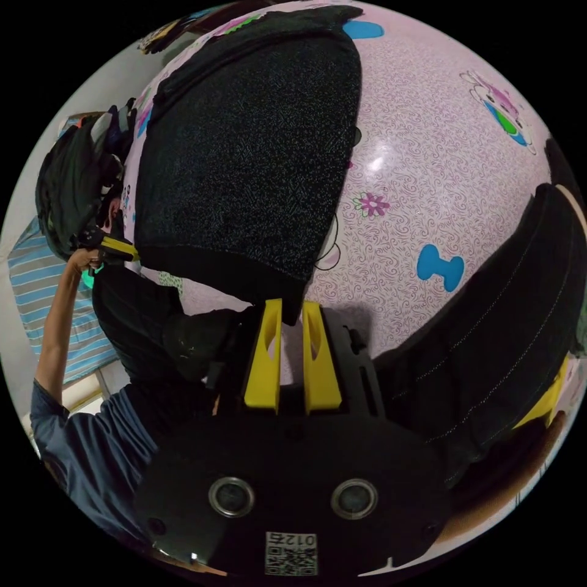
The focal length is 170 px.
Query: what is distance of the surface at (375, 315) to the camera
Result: 185 mm
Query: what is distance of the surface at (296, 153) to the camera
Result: 152 mm
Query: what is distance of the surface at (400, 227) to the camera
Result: 146 mm
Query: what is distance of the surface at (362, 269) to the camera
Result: 176 mm
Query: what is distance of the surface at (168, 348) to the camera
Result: 294 mm
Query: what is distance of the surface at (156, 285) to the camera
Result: 385 mm
